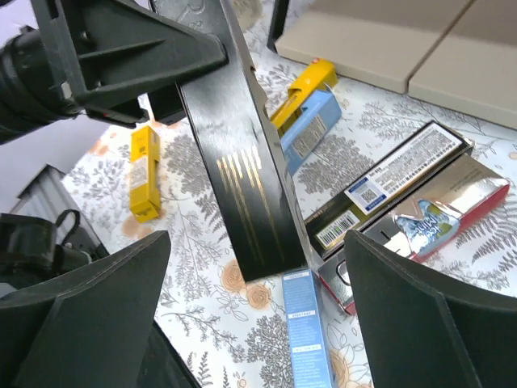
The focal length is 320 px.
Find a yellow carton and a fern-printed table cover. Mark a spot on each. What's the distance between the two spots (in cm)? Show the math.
Yellow carton: at (144, 191), depth ~ 47.6 cm
Fern-printed table cover: at (223, 322), depth ~ 37.1 cm
Difference across the image ~ 20.3 cm
Depth difference = 47.6 - 37.1 = 10.5 cm
Straight-line distance = sqrt(difference across the image**2 + depth difference**2) = sqrt(20.3**2 + 10.5**2) = 22.9 cm
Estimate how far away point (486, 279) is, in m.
0.286
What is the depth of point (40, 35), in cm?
18.7
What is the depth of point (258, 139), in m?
0.177
